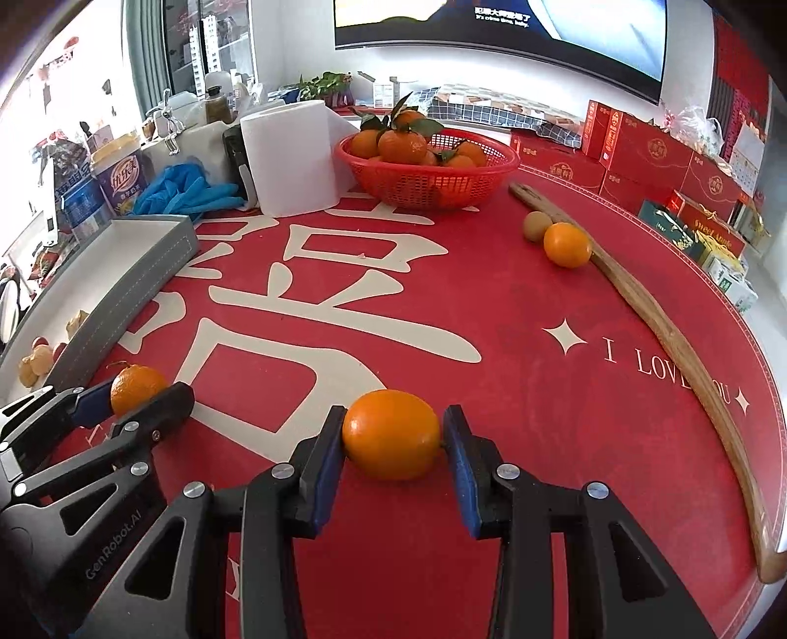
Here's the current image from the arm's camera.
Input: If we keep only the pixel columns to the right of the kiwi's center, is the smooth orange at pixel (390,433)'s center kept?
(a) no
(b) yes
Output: a
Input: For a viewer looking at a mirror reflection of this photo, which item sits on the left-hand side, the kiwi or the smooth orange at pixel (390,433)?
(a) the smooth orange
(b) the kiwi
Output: b
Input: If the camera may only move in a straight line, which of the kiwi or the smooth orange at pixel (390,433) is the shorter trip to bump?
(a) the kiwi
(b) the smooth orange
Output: b
